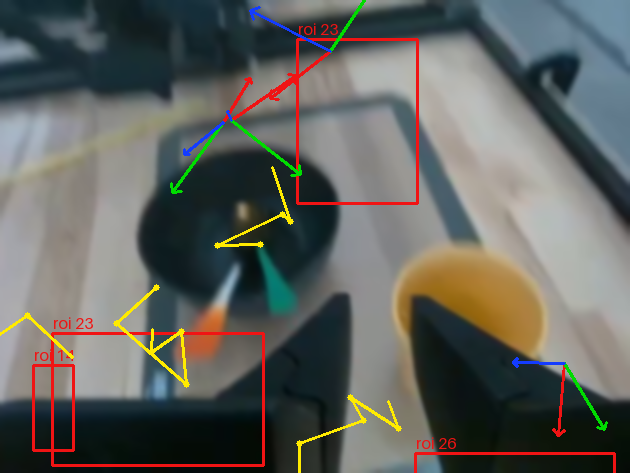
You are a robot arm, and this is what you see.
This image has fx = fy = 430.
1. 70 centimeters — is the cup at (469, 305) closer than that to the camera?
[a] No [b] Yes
[b]
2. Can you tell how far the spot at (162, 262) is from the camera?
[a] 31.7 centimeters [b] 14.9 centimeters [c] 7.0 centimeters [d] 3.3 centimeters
[a]
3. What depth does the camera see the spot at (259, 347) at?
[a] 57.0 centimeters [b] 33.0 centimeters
[b]
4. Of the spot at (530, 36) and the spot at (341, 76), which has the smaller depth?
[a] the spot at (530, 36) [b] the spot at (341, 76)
[b]
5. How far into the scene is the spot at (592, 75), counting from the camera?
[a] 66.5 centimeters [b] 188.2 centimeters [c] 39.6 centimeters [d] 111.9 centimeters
[b]
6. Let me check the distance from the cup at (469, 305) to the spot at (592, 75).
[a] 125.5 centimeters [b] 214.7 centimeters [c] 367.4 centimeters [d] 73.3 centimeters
[b]
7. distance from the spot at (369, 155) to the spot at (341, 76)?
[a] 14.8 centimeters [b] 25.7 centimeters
[a]
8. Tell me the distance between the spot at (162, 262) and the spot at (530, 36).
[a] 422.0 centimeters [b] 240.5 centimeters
[b]
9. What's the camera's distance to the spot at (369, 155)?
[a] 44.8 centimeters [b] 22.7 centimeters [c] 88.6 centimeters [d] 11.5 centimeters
[a]
